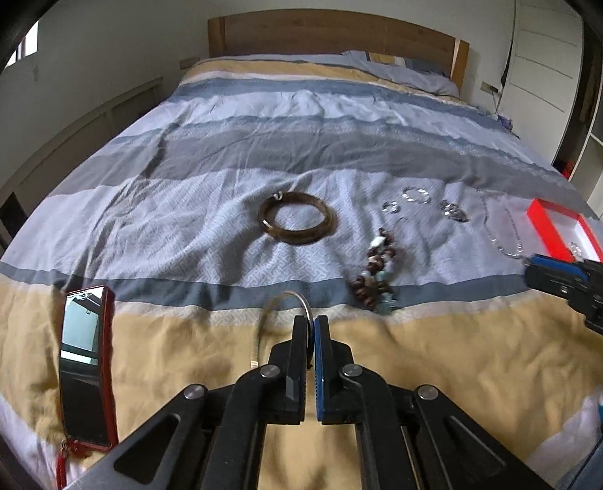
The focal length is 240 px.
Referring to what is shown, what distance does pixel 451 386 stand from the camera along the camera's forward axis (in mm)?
132

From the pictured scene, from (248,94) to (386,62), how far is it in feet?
3.686

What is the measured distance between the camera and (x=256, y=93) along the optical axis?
2.334ft

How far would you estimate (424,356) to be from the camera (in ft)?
0.497

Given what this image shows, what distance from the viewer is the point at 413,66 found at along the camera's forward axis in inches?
46.39

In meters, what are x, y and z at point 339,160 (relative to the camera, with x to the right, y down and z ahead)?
(0.055, -0.127, 0.346)

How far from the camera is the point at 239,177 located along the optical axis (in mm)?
305

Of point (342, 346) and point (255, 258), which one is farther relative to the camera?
point (255, 258)

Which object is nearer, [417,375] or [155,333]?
[417,375]

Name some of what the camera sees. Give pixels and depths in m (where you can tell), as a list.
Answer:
- brown bangle (297, 222)
- bedspread (443, 358): 0.148 m
- beaded bracelet (374, 273)
- thin silver bangle (283, 307)

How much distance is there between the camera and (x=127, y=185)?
295 mm

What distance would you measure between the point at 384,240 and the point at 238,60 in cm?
139.3

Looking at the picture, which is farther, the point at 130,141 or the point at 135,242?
the point at 130,141

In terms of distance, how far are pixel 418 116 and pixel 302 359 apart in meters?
0.779

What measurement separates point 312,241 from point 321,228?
0.018 m

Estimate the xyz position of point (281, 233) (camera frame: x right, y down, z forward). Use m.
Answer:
(-0.019, -0.011, 0.232)

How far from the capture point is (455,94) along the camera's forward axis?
3.654 feet

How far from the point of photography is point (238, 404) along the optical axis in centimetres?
5.9
